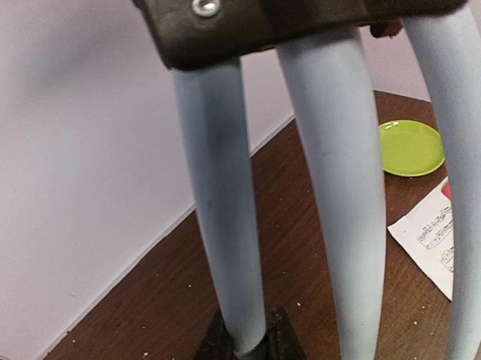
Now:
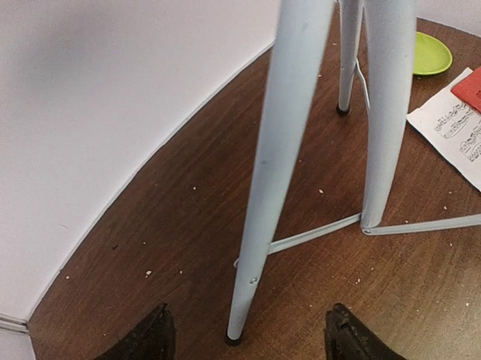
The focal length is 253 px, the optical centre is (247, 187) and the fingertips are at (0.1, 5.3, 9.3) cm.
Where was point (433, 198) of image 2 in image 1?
[404, 313]
